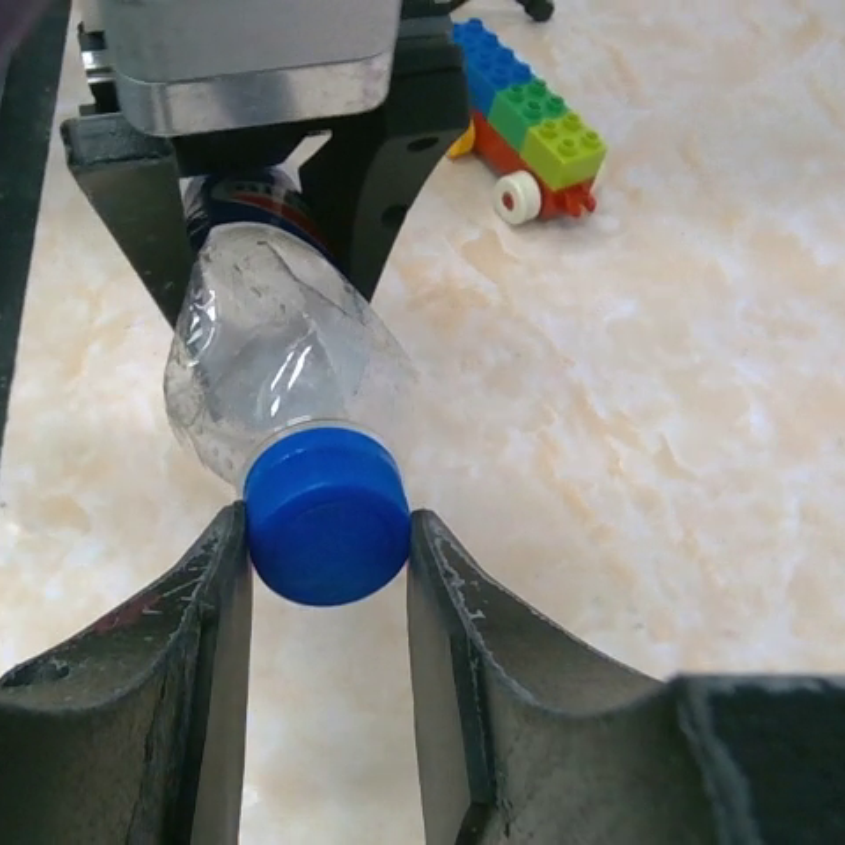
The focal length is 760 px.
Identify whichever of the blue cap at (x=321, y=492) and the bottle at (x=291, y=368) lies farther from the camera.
the bottle
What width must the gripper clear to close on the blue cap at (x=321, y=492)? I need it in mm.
29 millimetres
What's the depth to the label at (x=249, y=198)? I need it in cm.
19.2 centimetres
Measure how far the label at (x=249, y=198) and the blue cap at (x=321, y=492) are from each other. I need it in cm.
9.2 centimetres
